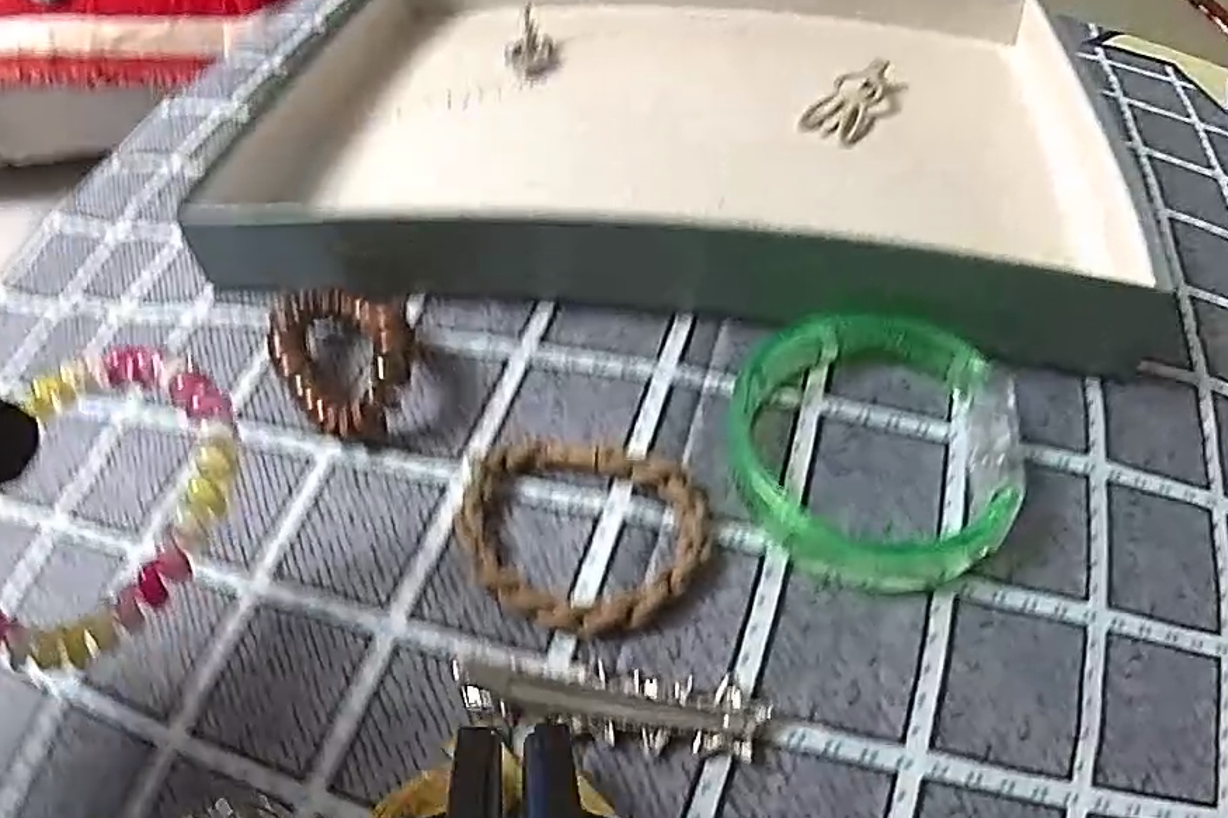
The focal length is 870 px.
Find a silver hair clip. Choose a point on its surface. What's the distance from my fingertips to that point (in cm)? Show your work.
Where the fingertips would meet: at (508, 776), depth: about 12.9 cm
Silver hair clip: at (598, 705), depth: about 17.5 cm
Ahead = object depth - fingertip depth = 17.5 - 12.9 = 4.6 cm
Right of the fingertips: about 1.9 cm
Down from the fingertips: about -0.2 cm
Distance = sqrt(ahead^2 + right^2 + down^2) = sqrt(4.6^2 + 1.9^2 + (-0.2)^2) = 5.0 cm
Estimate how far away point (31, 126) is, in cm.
117.9
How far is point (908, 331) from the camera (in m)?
0.20
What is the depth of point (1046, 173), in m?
0.24
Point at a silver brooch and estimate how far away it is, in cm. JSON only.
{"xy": [863, 96], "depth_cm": 26.5}
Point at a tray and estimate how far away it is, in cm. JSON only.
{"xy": [388, 153], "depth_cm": 29.5}
